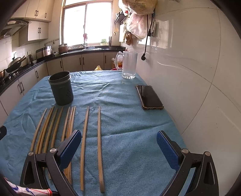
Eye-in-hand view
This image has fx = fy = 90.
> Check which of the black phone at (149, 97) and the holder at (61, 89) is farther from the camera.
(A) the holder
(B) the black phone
B
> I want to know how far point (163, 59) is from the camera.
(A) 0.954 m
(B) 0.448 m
B
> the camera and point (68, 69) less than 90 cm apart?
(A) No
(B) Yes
A
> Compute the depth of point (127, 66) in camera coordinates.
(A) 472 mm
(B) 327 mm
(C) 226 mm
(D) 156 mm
A
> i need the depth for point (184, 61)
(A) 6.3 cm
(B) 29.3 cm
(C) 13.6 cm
B
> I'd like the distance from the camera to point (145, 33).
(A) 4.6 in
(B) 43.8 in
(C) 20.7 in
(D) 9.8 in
C
